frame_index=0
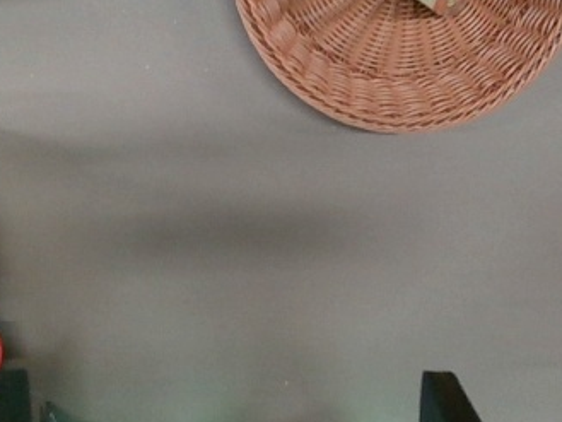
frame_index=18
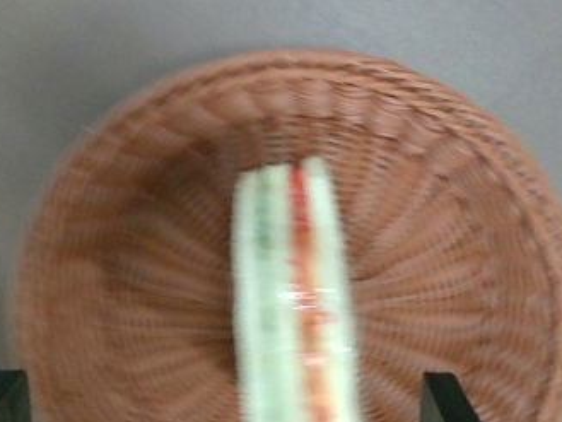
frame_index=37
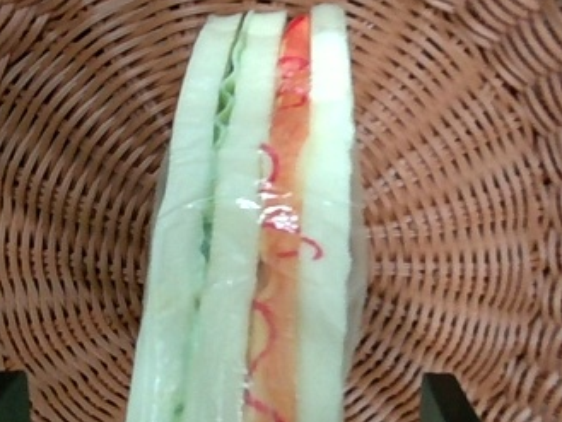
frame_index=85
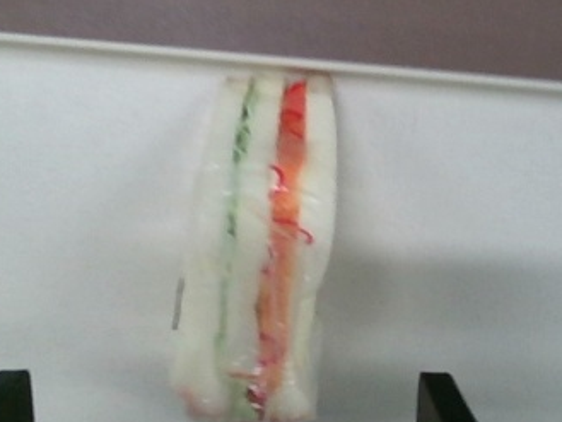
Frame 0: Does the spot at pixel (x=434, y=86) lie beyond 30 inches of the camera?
Nope.
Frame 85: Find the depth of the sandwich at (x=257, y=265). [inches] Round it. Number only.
9
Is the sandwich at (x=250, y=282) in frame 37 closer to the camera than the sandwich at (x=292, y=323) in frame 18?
Yep.
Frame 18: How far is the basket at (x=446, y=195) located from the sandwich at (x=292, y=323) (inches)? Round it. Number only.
5
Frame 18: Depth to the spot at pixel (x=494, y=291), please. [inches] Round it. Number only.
15
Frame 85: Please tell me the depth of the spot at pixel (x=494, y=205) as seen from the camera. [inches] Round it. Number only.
12
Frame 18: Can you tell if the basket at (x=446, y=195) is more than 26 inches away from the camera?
Nope.
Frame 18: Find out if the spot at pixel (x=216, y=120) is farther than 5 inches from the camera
Yep.
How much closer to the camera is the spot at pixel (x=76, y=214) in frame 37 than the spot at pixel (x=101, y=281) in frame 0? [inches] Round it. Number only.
17
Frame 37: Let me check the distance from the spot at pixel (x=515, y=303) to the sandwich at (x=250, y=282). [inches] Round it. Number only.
5
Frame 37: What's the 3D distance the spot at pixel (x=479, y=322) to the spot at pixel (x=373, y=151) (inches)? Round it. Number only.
3
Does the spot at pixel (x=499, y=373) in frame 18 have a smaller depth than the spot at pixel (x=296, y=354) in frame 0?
Yep.
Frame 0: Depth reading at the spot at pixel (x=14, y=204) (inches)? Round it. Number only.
25
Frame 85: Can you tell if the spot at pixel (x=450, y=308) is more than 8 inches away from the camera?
Yep.
